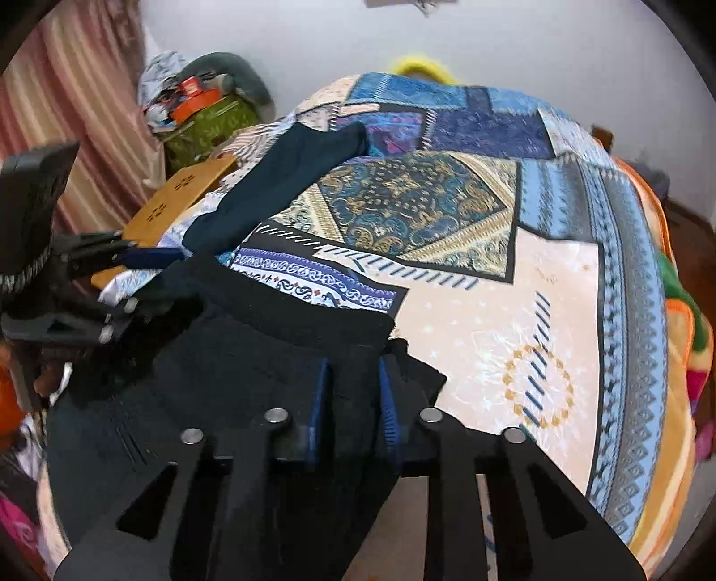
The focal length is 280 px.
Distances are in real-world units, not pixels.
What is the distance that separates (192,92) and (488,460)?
166.5cm

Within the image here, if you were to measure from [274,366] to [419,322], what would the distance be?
3.76 inches

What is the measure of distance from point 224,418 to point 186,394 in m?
0.030

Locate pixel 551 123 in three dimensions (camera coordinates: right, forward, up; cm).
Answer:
(29.3, 25.6, 25.2)

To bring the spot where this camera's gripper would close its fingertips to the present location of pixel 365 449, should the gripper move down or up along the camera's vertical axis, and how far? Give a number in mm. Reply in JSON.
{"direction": "down", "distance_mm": 22}

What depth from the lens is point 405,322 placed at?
0.177 metres

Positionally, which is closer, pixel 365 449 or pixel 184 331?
pixel 365 449

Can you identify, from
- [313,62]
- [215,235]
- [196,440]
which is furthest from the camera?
[313,62]

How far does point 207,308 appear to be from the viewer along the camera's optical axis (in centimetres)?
15.8

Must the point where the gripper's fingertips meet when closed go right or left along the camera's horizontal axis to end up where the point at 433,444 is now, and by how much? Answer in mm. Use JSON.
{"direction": "right", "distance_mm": 23}

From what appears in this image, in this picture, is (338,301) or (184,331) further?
(338,301)

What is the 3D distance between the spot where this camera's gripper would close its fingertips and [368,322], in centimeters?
2.7

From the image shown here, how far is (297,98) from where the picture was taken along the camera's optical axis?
4.090 ft

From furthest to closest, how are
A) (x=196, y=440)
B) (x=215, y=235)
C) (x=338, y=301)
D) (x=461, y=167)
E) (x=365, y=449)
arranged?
1. (x=215, y=235)
2. (x=461, y=167)
3. (x=338, y=301)
4. (x=365, y=449)
5. (x=196, y=440)

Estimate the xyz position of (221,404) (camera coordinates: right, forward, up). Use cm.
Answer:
(-6.4, 12.2, -5.4)

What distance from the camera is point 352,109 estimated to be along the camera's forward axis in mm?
463

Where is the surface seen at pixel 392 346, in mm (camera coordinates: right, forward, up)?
(22, 137, -25)

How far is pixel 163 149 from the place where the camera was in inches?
47.69

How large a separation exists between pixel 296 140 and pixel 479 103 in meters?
0.356

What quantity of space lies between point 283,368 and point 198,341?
0.059 meters

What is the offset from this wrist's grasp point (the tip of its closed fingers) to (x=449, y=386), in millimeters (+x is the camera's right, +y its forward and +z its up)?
(55, 10, -12)

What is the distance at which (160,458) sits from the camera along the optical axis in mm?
53

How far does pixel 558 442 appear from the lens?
3.99 inches

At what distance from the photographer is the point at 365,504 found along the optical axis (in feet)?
0.292

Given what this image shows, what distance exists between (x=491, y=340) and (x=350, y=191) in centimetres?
20.7

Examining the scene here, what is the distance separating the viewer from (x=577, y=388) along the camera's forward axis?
120 mm

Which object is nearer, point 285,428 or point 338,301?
point 285,428
